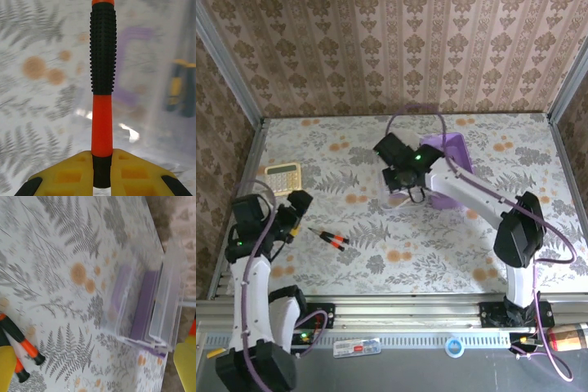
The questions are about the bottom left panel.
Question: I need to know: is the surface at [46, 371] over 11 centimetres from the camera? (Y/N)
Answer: Y

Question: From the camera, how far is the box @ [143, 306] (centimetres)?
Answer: 48.3 centimetres

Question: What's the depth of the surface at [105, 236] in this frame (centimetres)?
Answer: 35.5 centimetres

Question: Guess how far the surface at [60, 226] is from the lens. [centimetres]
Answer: 25.8 centimetres

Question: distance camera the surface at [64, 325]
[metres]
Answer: 0.276 metres

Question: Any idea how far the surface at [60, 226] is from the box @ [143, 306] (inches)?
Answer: 13.2 inches

